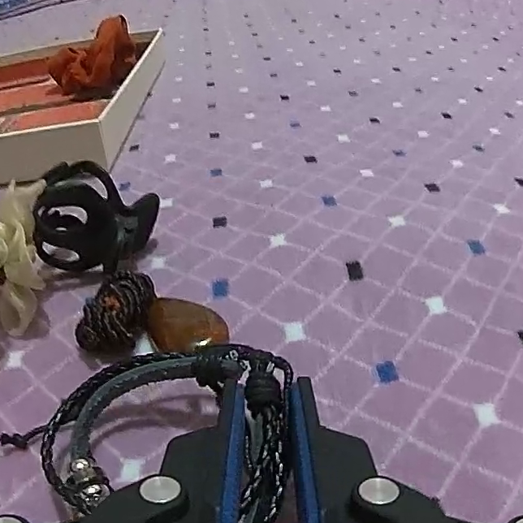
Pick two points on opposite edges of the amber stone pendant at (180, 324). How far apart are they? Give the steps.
True size ≈ 2.9 cm
Opposite edges: (147, 324), (227, 324)
Apparent size = 227 − 147 = 80 px
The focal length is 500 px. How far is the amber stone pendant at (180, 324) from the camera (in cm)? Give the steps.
Depth = focal length × true size ÷ apparent size = 500 × 2.9 ÷ 80 = 18.1 cm
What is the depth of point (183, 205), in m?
0.255
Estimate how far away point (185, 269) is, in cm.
21.2
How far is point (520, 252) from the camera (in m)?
0.197
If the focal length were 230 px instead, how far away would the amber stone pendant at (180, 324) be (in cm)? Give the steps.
Depth = focal length × true size ÷ apparent size = 230 × 2.9 ÷ 80 = 8.3 cm
